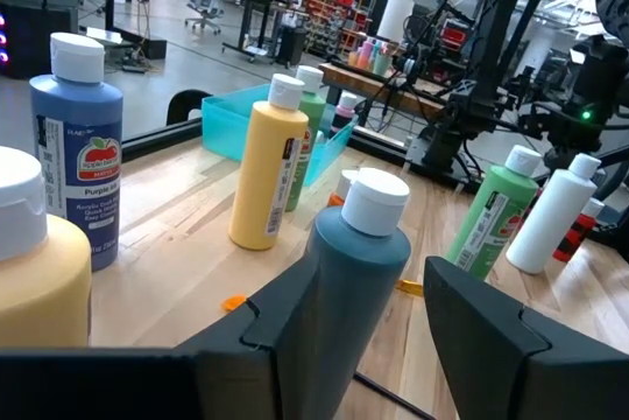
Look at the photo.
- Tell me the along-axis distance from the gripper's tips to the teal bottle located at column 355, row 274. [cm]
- 4.9 centimetres
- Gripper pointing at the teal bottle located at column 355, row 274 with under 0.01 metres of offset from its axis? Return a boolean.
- false
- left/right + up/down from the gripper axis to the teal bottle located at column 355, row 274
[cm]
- 0.4 centimetres left and 2.6 centimetres down
